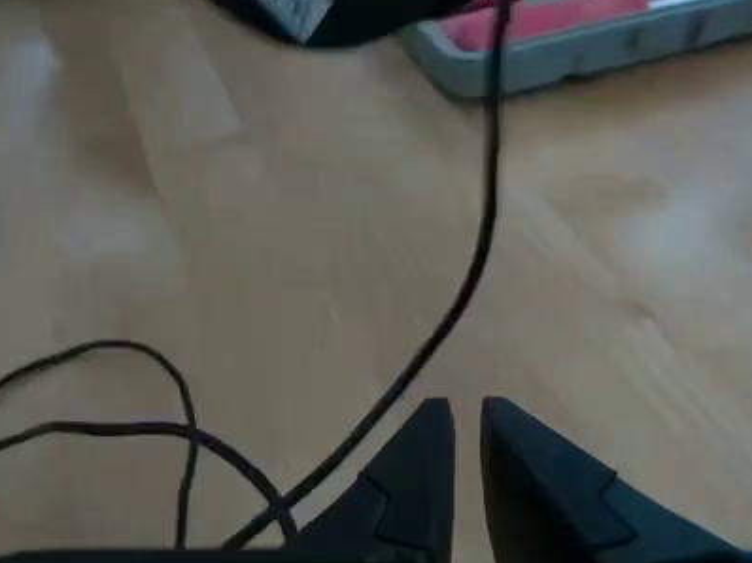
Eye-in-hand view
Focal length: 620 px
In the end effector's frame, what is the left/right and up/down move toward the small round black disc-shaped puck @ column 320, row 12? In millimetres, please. It's 26 millimetres to the left and 68 millimetres up.
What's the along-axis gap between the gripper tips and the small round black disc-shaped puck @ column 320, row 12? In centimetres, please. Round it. 2 centimetres from the fingertips.
